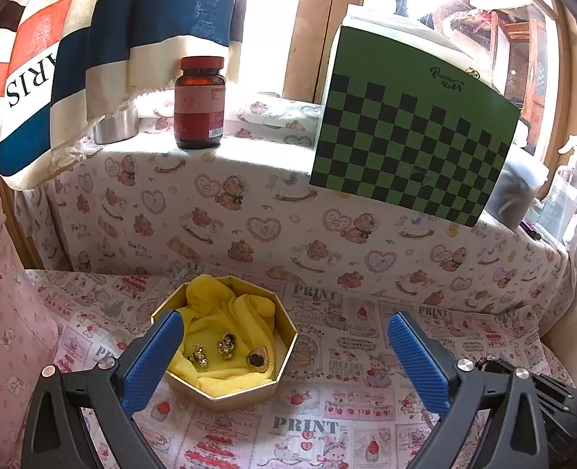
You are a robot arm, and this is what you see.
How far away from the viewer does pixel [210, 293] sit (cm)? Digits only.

22.1

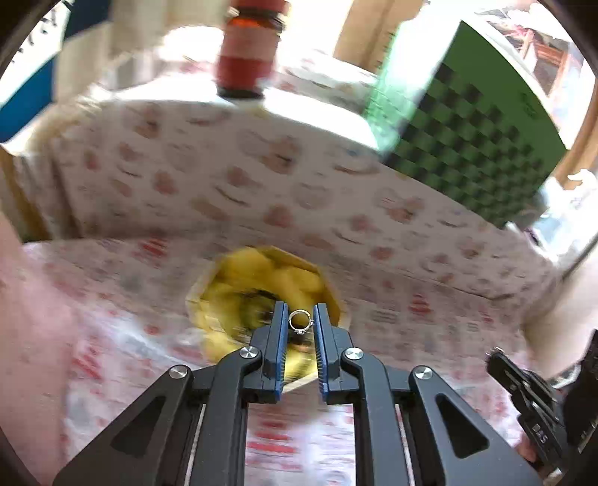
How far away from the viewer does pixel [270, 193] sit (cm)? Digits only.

21.7

